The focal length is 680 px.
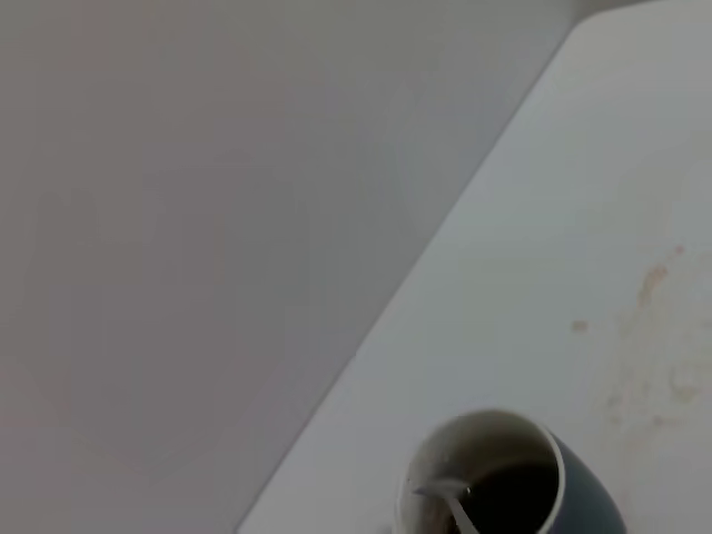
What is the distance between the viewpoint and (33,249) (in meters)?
0.365

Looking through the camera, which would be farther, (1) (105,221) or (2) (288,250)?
(2) (288,250)

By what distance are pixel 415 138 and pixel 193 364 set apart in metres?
0.270

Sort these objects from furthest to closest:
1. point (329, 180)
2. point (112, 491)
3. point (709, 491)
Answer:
point (329, 180)
point (112, 491)
point (709, 491)

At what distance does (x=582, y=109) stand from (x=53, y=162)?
1.505ft

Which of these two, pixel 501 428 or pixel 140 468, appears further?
pixel 140 468

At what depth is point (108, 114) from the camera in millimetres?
385

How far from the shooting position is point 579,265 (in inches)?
19.14

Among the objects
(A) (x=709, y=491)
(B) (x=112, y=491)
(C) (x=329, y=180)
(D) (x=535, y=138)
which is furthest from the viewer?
(D) (x=535, y=138)

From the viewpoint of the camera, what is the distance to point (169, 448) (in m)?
0.438

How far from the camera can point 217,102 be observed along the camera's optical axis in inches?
17.17

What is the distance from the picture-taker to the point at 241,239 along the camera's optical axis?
461 mm

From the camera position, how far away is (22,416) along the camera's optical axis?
0.371 metres

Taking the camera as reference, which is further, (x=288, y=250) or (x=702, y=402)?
(x=288, y=250)

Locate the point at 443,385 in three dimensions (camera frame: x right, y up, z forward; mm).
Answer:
(66, -81, 475)

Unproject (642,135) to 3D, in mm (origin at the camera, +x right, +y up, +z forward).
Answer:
(237, 109, 551)

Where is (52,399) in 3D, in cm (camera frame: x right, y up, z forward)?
(-16.5, -7.3, 38.1)

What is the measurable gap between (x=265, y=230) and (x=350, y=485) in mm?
184

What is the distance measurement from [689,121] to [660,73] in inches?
3.37

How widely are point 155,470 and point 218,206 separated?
0.173 m

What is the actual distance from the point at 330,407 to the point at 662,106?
0.365 metres

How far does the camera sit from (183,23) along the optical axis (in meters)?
0.410

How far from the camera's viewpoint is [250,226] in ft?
1.526
